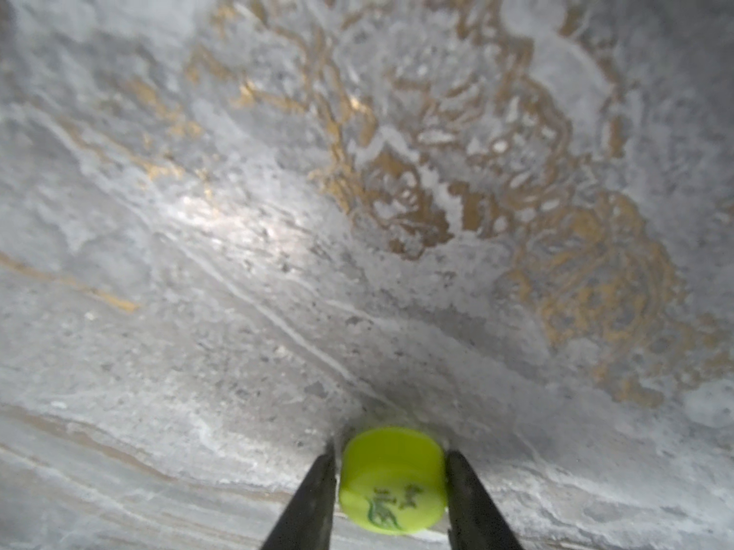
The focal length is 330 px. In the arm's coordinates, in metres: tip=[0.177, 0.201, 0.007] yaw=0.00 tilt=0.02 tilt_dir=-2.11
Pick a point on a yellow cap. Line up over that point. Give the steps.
Yellow cap: at (392, 488)
Spot straight below the gripper: (394, 475)
Gap right in the picture ≈ -0.001 m
Gap up in the picture ≈ 0.009 m (measured parallel to the ground, though from here the point appears below the landing spot)
Picture right, in the arm's axes = (cos(yaw), sin(yaw)) = (cos(0.00), sin(0.00)) = (1.000, 0.000)
Picture up, in the arm's axes = (-sin(yaw), cos(yaw)) = (0.000, 1.000)
Move = gap right * picture right + gap up * picture up = -0.001 * (1.000, 0.000) + 0.009 * (0.000, 1.000) = (-0.001, 0.009) m
Goal = tip + move = (0.177, 0.201) + (-0.001, 0.009) = (0.176, 0.210) m
Length of the move = sqrt((-0.001)^2 + 0.009^2) = 0.009 m
Lined up before the move (within 0.02 m)? 0.009 < 0.02, so yes
